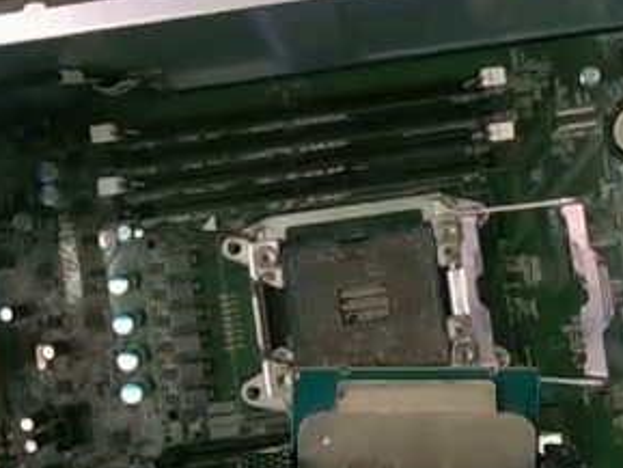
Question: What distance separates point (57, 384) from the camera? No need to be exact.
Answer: Approximately 34 cm.

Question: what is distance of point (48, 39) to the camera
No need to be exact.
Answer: 19 cm from the camera.

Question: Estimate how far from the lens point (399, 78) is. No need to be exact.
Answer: Estimated at 33 cm.

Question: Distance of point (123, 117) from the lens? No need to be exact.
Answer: Depth: 33 cm.

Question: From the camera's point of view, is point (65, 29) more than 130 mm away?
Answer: Yes.

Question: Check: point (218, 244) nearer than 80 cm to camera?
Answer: Yes.

